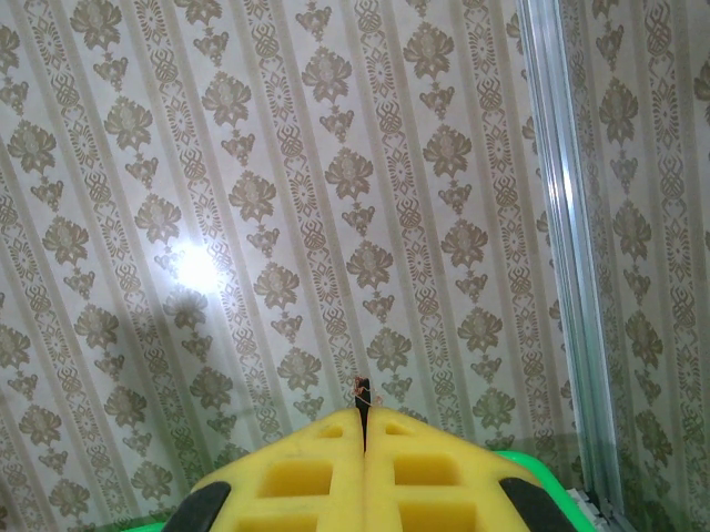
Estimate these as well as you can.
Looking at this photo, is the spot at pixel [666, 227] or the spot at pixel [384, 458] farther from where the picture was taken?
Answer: the spot at pixel [666, 227]
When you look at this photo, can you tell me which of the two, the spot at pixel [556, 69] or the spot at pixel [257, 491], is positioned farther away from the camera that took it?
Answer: the spot at pixel [556, 69]
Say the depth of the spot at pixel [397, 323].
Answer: about 65.3cm
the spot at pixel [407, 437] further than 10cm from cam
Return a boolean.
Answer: false
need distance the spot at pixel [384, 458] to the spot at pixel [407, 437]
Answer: about 0.7cm
